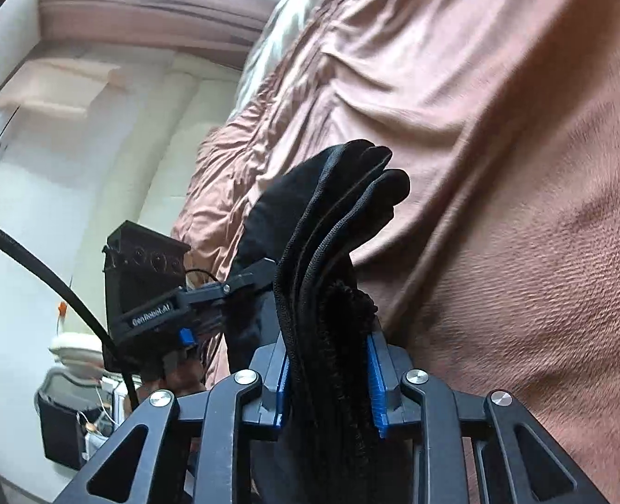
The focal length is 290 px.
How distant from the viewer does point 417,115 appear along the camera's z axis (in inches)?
7.53

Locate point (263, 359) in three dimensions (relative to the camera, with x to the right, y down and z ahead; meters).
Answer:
(-0.016, 0.036, 0.097)

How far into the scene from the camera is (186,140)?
1.28 m

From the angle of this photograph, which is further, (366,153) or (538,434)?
(366,153)

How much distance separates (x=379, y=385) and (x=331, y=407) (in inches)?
1.04

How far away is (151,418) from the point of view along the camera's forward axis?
0.06m

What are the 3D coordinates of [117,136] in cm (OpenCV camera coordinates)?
(-99.2, -59.3, 122.1)

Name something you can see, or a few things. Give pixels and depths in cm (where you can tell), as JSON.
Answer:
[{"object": "blanket", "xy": [543, 170]}, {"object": "black cable", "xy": [32, 263]}, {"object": "pants", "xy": [348, 198], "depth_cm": 10.6}]

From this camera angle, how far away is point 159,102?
51.92 inches

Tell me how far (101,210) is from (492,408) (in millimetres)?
1482

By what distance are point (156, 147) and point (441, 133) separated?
143.2cm

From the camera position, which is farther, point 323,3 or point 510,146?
point 323,3

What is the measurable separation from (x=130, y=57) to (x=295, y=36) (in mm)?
1266

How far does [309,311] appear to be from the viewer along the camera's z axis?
100mm

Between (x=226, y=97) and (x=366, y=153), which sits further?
(x=226, y=97)

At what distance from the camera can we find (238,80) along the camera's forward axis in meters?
1.43

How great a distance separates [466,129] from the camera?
0.14 metres

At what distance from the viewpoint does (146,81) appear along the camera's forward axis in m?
1.33
